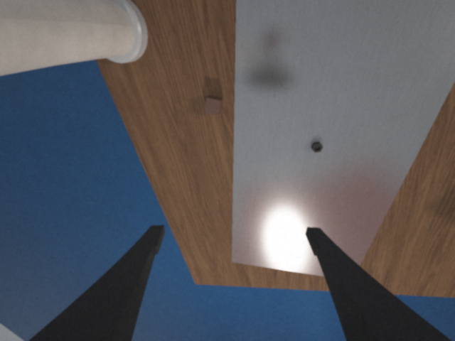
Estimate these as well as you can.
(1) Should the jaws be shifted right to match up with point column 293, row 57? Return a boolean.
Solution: true
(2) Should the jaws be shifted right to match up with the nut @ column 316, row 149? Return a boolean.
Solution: true
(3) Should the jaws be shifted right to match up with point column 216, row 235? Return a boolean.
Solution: false
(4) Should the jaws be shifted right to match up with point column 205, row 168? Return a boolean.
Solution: false
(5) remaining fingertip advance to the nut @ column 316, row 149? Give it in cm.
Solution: Roughly 24.6 centimetres.
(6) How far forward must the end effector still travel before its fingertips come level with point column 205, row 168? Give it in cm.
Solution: Around 28.8 centimetres forward.
